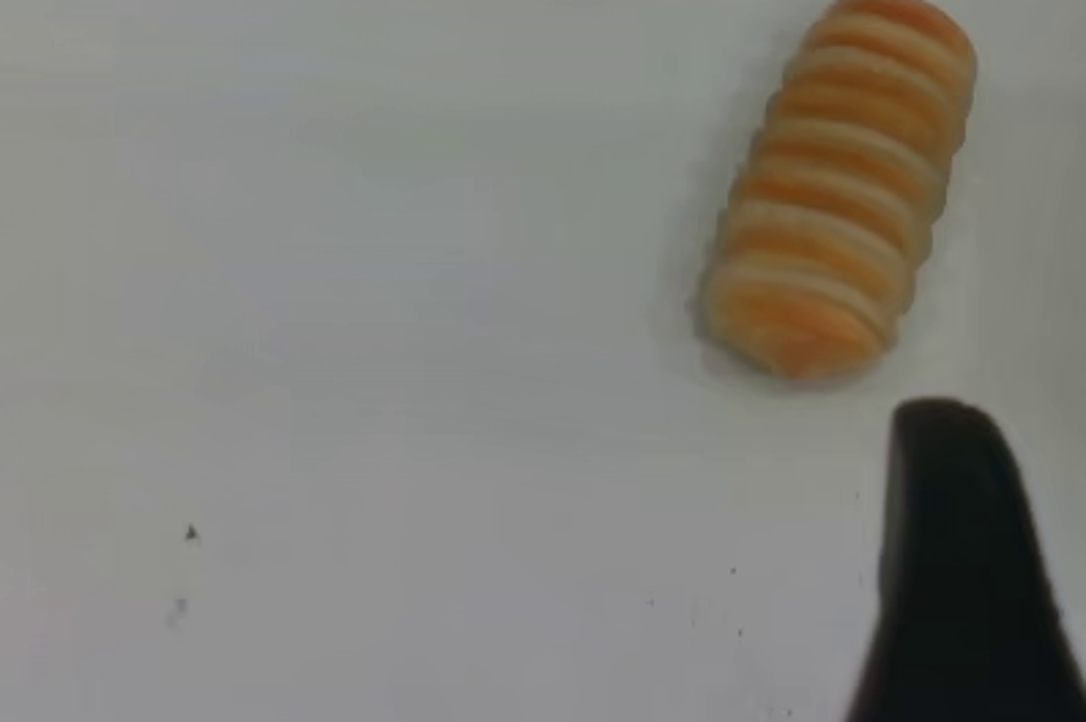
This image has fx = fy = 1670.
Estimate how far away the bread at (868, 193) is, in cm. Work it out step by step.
True span: about 6.2 cm
Edges: (751, 152), (937, 217)
Apparent span = sqrt((937 - 751)^2 + (217 - 152)^2) = 197 px
Depth = focal length * true span / apparent span = 1670 * 6.2 / 197 = 52.6 cm
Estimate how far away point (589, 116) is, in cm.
57.2
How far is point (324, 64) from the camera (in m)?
0.573
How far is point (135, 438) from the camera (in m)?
0.489
